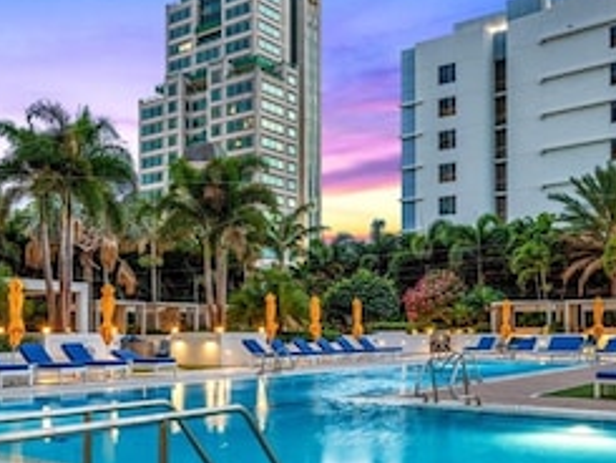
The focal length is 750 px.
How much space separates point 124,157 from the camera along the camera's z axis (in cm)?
2365

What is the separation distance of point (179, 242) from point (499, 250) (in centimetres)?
2024

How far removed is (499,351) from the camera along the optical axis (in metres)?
29.6

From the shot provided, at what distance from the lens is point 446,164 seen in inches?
2335

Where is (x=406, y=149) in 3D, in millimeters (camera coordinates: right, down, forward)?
(7721, -6173, 61901)

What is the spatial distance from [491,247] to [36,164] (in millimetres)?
27006

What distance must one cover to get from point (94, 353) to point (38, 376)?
1.72 m

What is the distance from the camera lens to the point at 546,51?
5412 cm

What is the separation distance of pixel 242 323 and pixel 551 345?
12047 mm

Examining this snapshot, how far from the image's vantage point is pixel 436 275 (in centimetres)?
4029

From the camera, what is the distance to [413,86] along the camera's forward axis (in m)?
62.3

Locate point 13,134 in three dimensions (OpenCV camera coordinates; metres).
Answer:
(-8.68, -2.74, 22.45)

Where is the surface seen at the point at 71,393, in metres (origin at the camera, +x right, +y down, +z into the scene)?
(-4.69, 3.23, 14.43)

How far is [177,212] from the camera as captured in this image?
1054 inches

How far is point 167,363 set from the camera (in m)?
19.5

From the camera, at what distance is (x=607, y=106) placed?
5101 centimetres

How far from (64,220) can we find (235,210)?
250 inches
